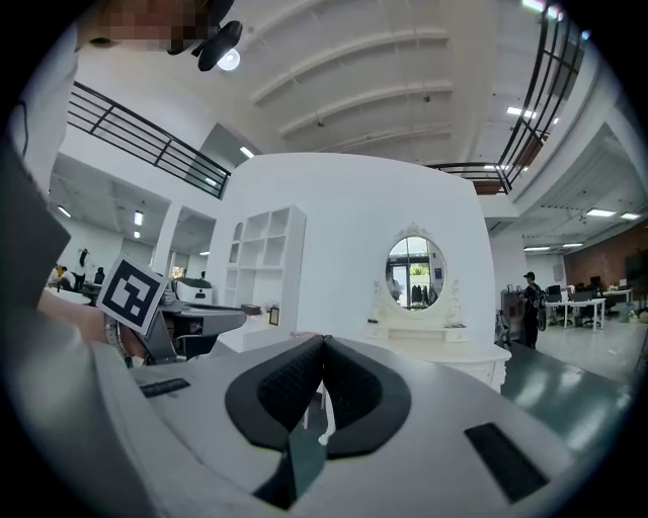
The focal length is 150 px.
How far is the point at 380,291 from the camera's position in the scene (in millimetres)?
1100

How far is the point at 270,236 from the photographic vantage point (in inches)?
58.25

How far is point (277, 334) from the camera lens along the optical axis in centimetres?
116.7

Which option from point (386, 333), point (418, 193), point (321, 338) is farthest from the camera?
point (418, 193)

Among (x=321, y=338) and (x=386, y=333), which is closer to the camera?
(x=321, y=338)

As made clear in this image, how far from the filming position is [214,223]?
299.0cm

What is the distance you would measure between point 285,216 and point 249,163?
2286mm

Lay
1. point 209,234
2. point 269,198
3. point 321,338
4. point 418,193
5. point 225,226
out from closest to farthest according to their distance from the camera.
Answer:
point 321,338, point 418,193, point 269,198, point 225,226, point 209,234

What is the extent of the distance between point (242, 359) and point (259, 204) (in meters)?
2.37

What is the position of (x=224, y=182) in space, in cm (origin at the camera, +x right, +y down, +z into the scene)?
(-236.8, -179.0, 305.7)

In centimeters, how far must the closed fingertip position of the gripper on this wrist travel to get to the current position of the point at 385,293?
110.3

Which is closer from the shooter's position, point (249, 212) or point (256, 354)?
point (256, 354)

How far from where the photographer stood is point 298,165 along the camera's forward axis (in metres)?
1.95

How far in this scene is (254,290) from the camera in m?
1.73

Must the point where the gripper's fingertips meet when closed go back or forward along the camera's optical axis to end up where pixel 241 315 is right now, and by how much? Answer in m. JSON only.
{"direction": "forward", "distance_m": 0.097}

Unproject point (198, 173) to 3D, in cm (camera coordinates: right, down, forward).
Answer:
(-294.9, -199.3, 275.0)

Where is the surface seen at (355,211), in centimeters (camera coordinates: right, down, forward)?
(30.0, -42.7, 137.7)

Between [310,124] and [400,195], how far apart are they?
484.7 centimetres

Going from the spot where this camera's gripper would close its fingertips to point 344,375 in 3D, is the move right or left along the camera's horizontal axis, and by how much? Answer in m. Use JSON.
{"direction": "right", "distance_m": 0.020}

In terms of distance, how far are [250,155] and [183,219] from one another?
297.4 centimetres

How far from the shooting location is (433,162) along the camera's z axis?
4.37 metres

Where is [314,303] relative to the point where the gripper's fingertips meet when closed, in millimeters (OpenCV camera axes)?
(-78, 363, 1256)

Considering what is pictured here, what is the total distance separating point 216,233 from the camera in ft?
8.50

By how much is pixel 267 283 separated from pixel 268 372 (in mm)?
1726

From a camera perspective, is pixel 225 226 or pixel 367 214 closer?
pixel 367 214

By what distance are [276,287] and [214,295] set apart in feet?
4.64

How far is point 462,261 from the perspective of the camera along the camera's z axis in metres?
0.89
